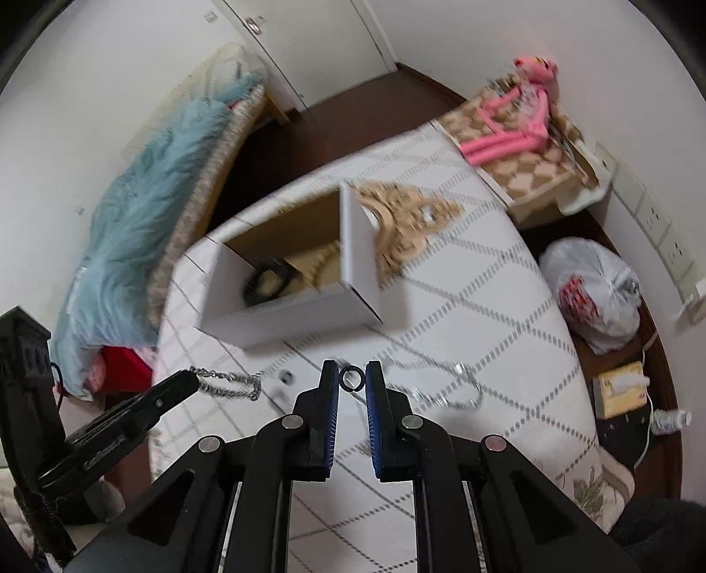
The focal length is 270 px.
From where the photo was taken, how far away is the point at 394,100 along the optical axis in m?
1.363

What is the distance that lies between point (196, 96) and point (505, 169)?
7.412ft

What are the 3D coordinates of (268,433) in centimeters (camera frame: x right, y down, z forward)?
(-2.4, 4.0, 7.1)

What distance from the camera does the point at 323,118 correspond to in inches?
64.28

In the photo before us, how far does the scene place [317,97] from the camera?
6.044 ft

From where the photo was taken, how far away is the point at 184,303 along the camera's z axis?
42.6cm

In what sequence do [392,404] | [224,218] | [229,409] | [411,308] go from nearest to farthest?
1. [392,404]
2. [411,308]
3. [229,409]
4. [224,218]

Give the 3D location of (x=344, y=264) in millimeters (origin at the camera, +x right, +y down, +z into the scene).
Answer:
(-5, -26, 198)

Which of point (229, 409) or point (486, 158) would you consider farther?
point (486, 158)

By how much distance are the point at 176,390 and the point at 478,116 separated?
2.991 ft

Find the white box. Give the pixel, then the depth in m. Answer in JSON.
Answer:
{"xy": [283, 315], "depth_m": 0.230}

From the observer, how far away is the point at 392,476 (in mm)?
64

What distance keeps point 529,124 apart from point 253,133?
2323mm

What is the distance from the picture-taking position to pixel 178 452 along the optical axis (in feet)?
0.928

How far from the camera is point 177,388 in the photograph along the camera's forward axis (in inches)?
6.30

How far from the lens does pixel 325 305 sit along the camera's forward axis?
0.706ft

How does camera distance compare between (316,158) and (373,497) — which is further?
(316,158)

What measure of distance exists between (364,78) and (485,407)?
8.175ft

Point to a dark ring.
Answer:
(352, 378)
